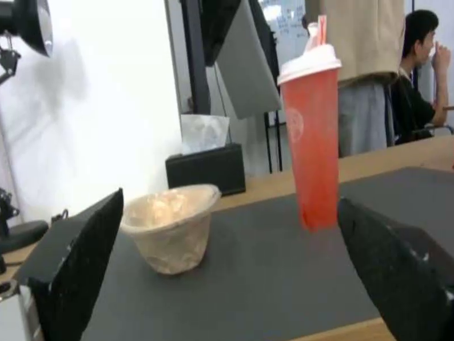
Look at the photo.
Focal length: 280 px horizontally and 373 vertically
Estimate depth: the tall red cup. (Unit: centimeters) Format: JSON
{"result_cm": 36.5}

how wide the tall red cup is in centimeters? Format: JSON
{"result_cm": 6.7}

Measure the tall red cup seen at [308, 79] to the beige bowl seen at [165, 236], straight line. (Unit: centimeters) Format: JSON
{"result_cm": 24.1}

